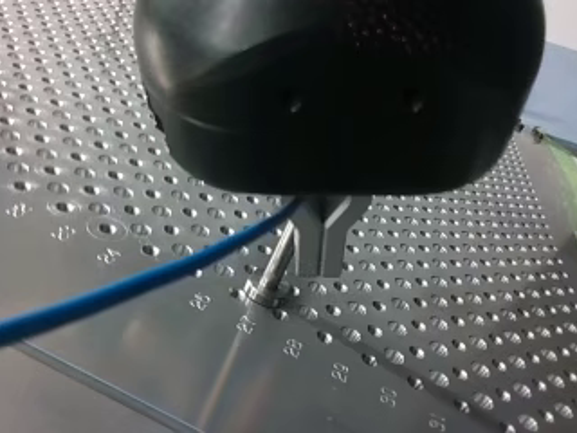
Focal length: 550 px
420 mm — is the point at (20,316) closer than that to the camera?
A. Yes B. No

A. Yes

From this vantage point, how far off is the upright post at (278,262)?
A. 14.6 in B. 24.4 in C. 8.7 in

C. 8.7 in

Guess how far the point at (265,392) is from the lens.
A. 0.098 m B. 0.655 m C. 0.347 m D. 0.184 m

D. 0.184 m

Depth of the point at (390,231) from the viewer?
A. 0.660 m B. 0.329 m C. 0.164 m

B. 0.329 m

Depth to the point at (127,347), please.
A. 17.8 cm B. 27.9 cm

A. 17.8 cm

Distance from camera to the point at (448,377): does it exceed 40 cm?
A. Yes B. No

B. No

